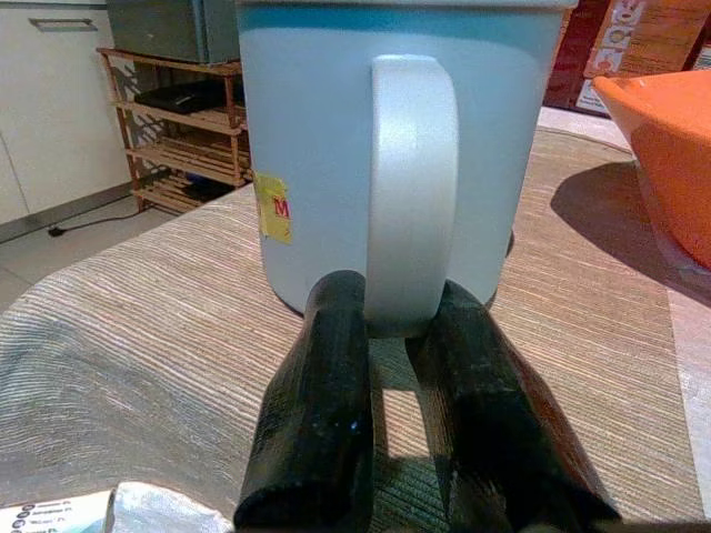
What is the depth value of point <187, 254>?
0.155 meters.
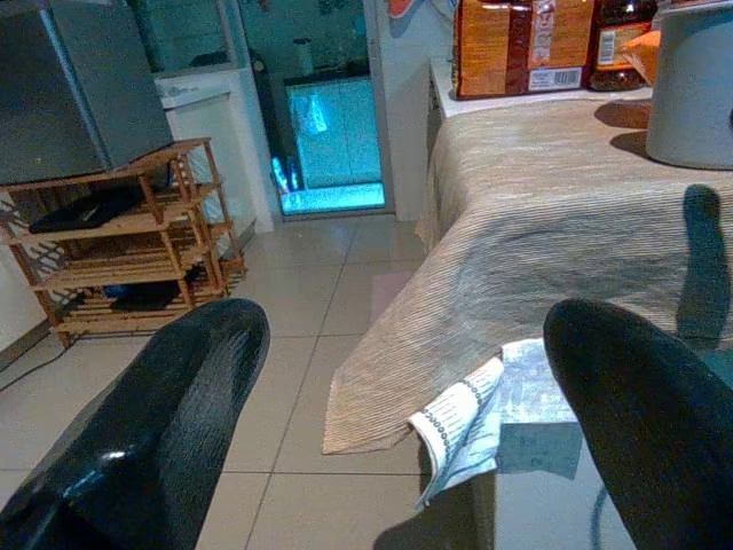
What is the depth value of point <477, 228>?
0.249 meters.
